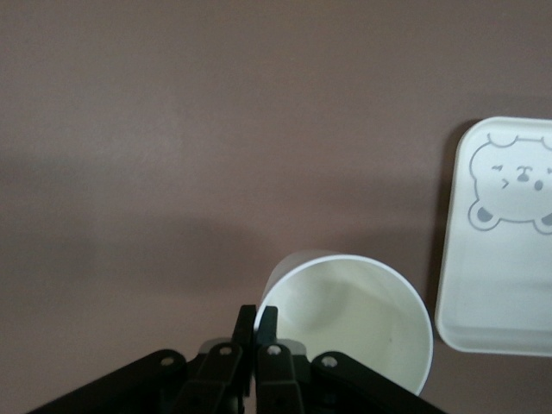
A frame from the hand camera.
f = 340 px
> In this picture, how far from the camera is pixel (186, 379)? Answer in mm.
109 millimeters.
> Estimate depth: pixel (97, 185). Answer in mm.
312 millimeters.
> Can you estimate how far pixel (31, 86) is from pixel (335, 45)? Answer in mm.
278 millimeters.
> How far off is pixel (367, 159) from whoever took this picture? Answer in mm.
309 millimeters.
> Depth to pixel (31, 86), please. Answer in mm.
301 millimeters.
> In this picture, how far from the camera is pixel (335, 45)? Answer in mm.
297 millimeters.
